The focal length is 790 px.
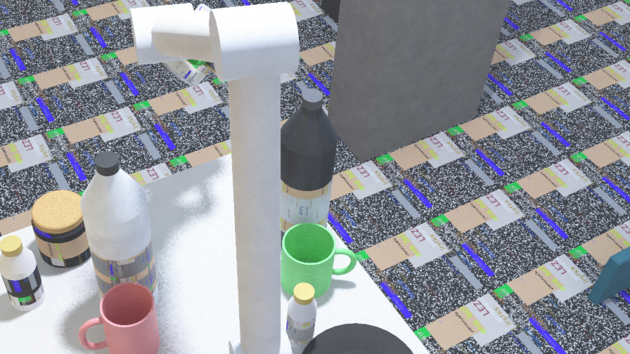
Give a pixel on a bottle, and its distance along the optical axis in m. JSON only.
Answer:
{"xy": [301, 316], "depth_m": 1.133}

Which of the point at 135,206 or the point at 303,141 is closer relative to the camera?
the point at 135,206

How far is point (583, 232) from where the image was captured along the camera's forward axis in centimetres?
247.8

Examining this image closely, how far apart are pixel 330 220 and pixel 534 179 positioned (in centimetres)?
71.9

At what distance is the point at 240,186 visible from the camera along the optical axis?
85.4 cm

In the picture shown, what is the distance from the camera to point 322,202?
1.25 m

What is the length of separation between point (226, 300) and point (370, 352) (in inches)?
9.45

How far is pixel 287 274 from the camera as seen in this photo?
1234 mm

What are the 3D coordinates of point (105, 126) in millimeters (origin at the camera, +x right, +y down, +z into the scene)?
(-707, -169, 2649)

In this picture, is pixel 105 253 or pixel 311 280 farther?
pixel 311 280

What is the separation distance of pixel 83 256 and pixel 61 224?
84 millimetres

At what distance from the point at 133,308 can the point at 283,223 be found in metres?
0.27

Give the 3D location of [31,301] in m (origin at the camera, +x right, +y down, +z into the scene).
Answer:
(-0.430, 0.190, 1.196)

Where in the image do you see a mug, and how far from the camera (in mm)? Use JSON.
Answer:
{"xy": [126, 311], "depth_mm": 1173}

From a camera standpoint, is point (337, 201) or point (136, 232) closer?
point (136, 232)

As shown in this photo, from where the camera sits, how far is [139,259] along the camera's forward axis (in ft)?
3.66

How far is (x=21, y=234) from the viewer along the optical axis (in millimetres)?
1308

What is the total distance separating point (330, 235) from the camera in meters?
1.24

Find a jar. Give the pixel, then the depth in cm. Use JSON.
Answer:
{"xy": [60, 229], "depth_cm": 119.7}

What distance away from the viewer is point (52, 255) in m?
1.24
